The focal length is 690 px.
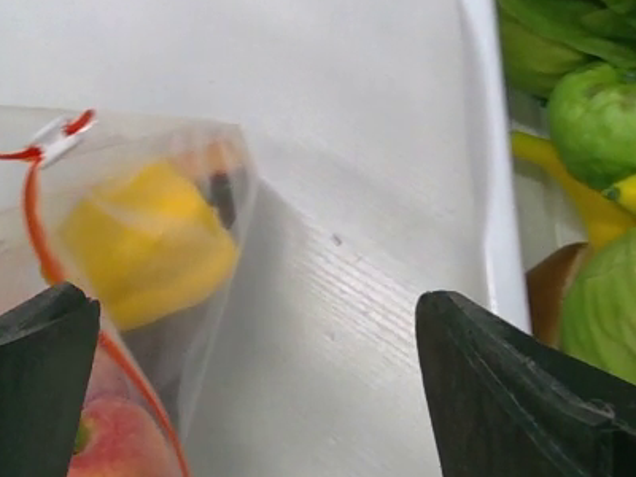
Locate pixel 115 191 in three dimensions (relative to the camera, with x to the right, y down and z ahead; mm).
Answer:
(-90, -21, 298)

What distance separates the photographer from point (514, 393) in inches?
3.76

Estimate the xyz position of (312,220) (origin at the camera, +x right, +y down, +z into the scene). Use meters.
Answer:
(-0.004, -0.012, 0.451)

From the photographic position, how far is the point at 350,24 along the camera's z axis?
1.588 feet

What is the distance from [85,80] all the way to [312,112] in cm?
17.9

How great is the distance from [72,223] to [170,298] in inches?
2.27

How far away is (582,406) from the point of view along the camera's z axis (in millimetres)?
84

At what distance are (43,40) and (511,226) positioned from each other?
406 millimetres

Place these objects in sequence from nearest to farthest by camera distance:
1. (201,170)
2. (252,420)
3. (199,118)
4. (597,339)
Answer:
1. (597,339)
2. (201,170)
3. (252,420)
4. (199,118)

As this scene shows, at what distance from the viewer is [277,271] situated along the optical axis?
1.462 ft

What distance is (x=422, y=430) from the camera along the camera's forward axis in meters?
0.409

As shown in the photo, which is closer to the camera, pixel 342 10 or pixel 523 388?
pixel 523 388

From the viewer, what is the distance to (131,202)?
30.0cm

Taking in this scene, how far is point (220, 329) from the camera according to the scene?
17.36 inches

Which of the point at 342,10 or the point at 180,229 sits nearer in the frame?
the point at 180,229

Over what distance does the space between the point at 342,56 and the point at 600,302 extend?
26.1 centimetres

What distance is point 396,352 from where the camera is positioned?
1.385ft

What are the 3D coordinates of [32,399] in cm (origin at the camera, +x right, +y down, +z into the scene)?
(-4.6, 2.6, 10.7)

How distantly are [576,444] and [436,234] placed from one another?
36.3cm

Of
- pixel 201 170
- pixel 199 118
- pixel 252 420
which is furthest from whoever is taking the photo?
pixel 199 118

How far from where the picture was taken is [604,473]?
7.2cm

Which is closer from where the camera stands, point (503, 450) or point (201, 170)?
point (503, 450)

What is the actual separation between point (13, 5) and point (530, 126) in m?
0.411
